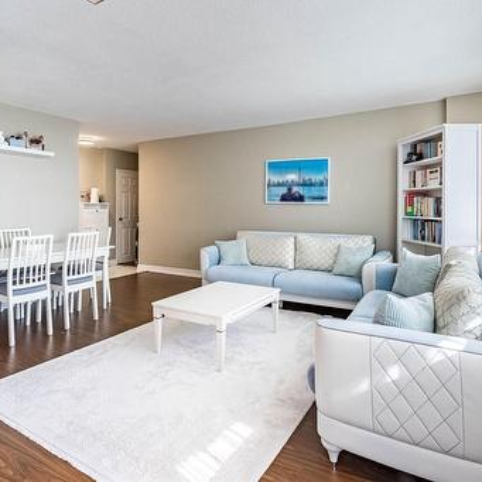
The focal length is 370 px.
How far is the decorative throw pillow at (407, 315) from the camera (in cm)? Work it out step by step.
Edge pixels: (374, 313), (434, 313)
True size: about 28.7 cm
Apparent size = 434 - 374 = 60 px
Distance = focal length * true size / apparent size = 370 * 28.7 / 60 = 177.0 cm
